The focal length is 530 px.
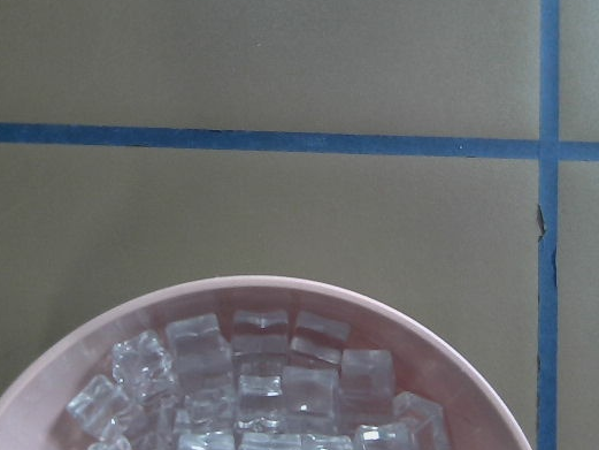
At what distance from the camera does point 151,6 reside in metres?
0.275

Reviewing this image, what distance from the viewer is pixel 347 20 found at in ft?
0.910

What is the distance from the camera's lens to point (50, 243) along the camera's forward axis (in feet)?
0.877

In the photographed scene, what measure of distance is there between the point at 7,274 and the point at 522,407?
0.269 metres

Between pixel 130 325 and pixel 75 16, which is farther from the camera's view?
pixel 75 16

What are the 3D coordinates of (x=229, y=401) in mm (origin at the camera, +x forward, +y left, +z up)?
(217, 29, -72)

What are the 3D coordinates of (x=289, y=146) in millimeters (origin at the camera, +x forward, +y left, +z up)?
(273, 5, 40)

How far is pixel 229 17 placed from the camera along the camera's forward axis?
0.276 m

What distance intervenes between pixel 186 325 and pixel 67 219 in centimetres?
9.8

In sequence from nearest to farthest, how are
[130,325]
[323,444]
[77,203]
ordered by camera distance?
1. [130,325]
2. [323,444]
3. [77,203]

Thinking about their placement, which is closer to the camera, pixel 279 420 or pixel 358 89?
pixel 279 420

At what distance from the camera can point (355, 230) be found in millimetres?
272

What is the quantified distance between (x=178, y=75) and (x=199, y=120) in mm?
25

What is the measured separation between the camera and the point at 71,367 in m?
0.192

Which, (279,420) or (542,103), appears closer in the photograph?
(279,420)

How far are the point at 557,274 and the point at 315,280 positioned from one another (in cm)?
12.6

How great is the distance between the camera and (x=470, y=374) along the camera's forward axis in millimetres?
172

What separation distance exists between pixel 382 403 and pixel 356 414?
0.45 inches

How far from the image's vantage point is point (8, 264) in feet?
0.873

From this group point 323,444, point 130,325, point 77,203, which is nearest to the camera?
point 130,325

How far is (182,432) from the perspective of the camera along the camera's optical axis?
0.707 ft

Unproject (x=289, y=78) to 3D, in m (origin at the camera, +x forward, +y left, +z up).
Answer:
(0.275, 0.005, 0.075)

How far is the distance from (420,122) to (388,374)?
131 millimetres
